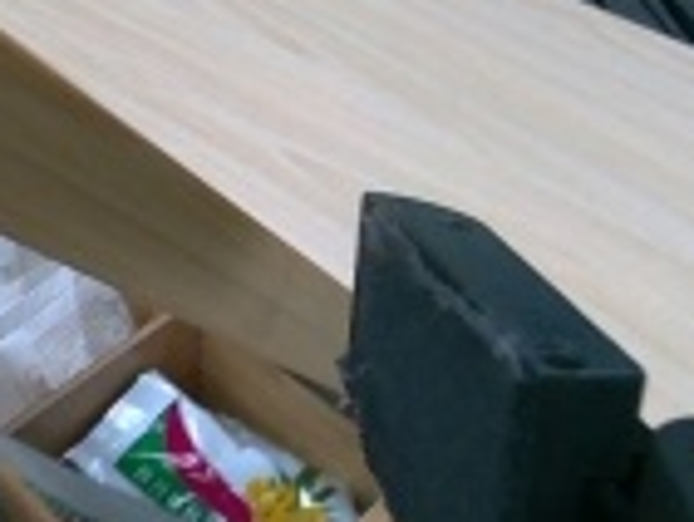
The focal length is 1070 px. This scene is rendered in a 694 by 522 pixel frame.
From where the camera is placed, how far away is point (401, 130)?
444 millimetres

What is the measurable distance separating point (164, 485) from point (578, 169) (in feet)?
0.793

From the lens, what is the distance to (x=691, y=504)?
69 millimetres

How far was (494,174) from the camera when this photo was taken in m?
0.432

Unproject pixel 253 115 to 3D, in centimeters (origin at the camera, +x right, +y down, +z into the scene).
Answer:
(-3.9, -5.9, 44.0)

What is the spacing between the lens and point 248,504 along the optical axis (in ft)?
0.829

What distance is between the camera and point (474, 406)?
8.0 cm

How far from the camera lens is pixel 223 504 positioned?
0.252 metres

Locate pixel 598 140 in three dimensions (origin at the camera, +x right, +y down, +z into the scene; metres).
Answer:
(0.094, -0.048, 0.452)

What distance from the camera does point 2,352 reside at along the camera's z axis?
26.9cm

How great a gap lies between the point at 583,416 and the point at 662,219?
14.29 inches

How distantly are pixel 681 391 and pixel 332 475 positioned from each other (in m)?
0.150

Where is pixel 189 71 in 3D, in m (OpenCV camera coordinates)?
(-0.067, -0.081, 0.456)

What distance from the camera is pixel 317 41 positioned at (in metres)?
0.479

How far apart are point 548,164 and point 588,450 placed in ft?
1.212

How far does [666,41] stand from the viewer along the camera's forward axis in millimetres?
504

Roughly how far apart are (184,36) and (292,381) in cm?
25.1

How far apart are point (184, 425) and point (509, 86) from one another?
10.22 inches
